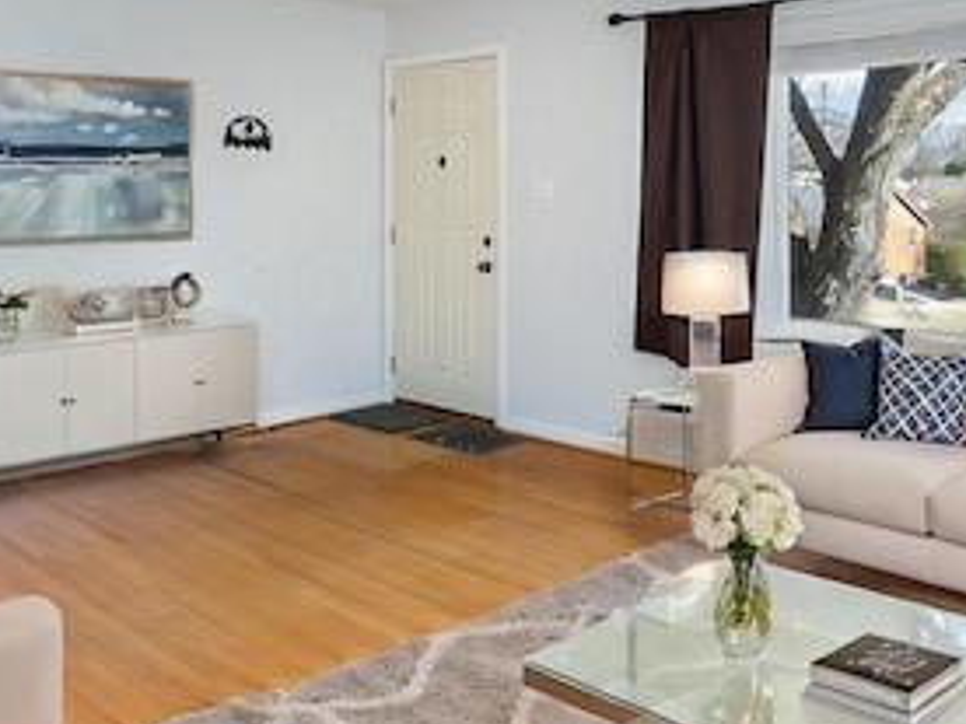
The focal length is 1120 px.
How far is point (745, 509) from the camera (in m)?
2.303
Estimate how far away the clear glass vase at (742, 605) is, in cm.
235.0
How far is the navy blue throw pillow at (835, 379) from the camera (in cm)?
405.5
